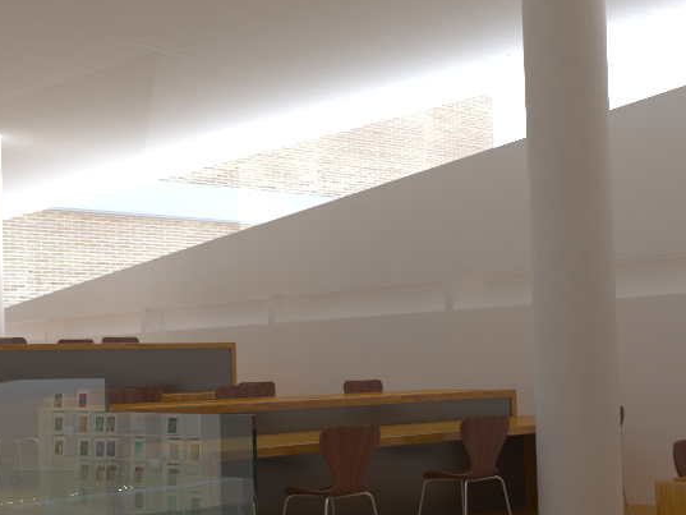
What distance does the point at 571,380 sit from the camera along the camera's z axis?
581cm

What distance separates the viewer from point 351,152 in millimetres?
10005

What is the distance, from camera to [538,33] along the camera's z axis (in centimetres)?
604

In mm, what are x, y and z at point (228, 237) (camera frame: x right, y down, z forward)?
(-1127, -199, 11082)

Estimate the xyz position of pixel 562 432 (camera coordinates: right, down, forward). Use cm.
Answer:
(111, 89, 580)

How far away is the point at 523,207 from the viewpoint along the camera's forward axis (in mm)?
8461

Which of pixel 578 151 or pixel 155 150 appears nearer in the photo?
pixel 578 151

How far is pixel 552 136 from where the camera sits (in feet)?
19.5

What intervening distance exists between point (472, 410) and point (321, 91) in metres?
3.36

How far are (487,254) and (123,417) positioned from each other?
3962mm

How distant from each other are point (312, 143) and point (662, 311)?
12.9ft

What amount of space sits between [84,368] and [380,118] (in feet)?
10.7

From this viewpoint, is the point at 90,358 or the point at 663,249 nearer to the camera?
the point at 663,249

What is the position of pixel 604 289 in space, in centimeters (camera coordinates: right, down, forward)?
(133, 17, 588)

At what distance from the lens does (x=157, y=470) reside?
5.26 meters

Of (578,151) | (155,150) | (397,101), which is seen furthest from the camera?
(155,150)

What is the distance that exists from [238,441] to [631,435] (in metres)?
3.71

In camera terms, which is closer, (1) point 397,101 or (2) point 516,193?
(2) point 516,193

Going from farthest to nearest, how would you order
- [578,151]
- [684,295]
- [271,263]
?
[271,263] > [684,295] > [578,151]

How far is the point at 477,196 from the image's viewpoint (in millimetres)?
8781

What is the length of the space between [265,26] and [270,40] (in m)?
0.29

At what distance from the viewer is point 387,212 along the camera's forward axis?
9478 millimetres

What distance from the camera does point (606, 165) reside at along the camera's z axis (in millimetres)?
5974
